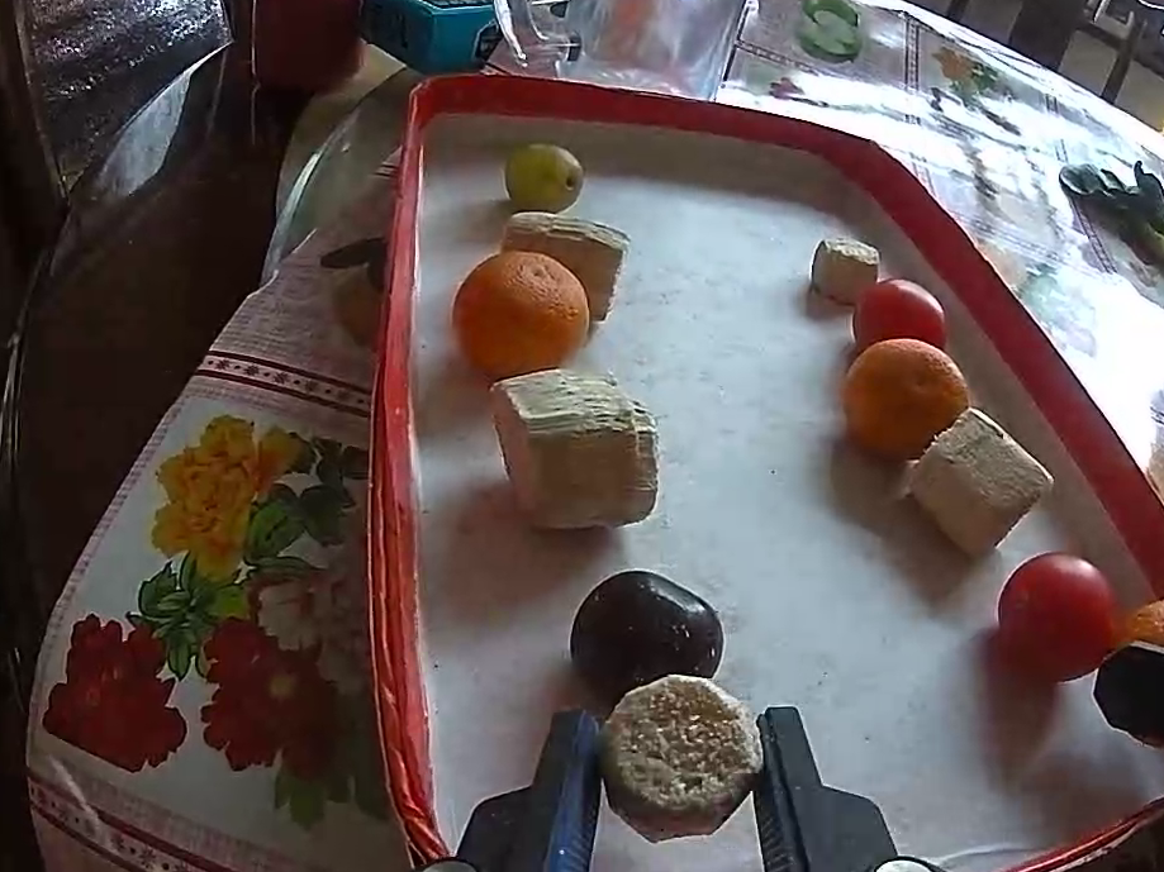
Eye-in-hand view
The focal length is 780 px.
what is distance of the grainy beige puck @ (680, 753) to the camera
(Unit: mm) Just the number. 104
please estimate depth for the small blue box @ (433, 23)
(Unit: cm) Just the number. 31.0
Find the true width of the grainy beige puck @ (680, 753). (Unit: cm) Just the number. 2.2
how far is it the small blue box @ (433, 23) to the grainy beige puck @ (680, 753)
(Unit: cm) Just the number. 36.6
